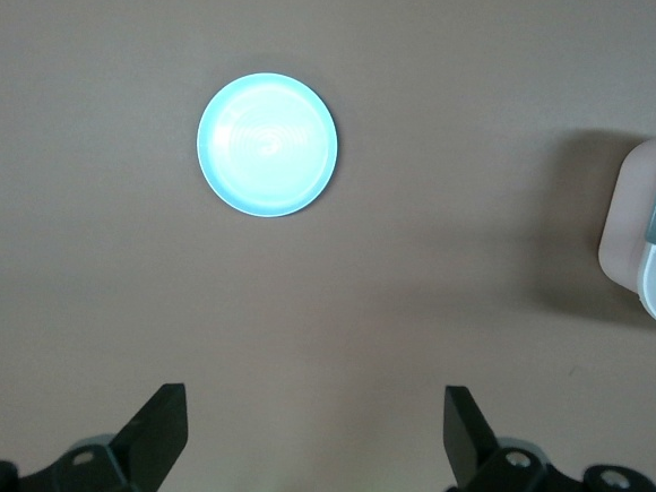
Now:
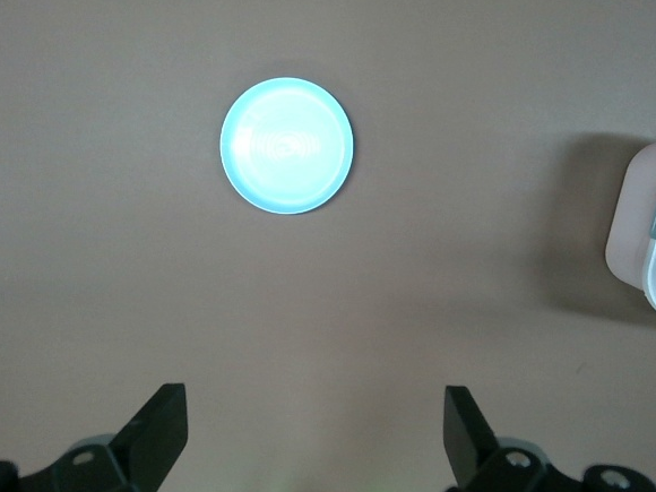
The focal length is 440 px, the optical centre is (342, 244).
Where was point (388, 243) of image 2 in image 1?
[375, 246]
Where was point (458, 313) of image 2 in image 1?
[448, 317]
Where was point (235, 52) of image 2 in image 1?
[212, 46]
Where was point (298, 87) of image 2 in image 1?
[278, 83]
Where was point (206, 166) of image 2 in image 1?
[183, 167]
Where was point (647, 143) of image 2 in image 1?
[642, 139]
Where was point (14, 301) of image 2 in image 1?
out of view
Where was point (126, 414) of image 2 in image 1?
[106, 424]
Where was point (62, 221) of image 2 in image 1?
[33, 225]
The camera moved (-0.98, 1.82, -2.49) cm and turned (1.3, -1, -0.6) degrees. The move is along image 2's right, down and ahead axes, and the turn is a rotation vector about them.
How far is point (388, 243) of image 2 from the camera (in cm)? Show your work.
Same point in image 1: (375, 246)
Lens distortion: small
Corrected for the turn = (375, 246) rotated by (-1.3, 1, 0.6) degrees = (383, 256)
Disparity in y = 256 − 243 = 13 px
Pixels from centre = 256 − 244 = 12 px
Depth = (focal length × move down − pixels from centre × move ahead) ÷ disparity = (440 × 1.82 − 12 × (-2.49)) ÷ 13 = (800.8 − (-29.88)) ÷ 13 = 830.68 ÷ 13 = 63.9 cm
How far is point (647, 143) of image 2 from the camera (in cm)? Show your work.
Same point in image 1: (642, 139)
Lens distortion: small
Corrected for the turn = (642, 139) rotated by (-1.3, 1, 0.6) degrees = (653, 151)
Disparity in y = 151 − 143 = 8 px, too small to triangulate
Depth by eye ≈ 59.7 cm
